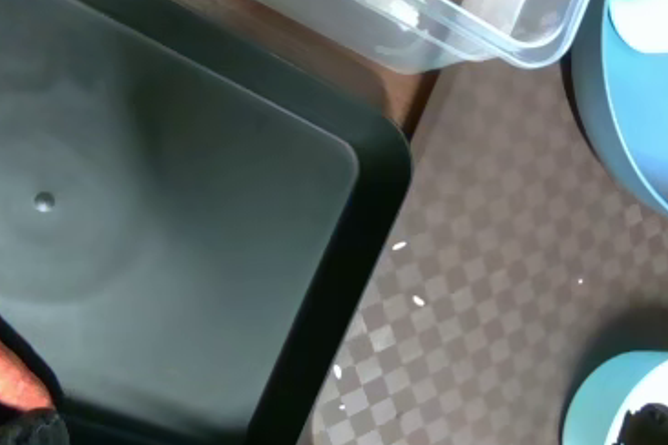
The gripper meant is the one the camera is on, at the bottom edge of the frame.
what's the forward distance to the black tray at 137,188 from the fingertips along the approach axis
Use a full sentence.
Only counting the approach direction, the black tray at 137,188 is forward of the fingertip plane by 0.172 m.
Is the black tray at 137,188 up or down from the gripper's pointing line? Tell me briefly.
Move the gripper down.
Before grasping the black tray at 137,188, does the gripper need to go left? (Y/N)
Y
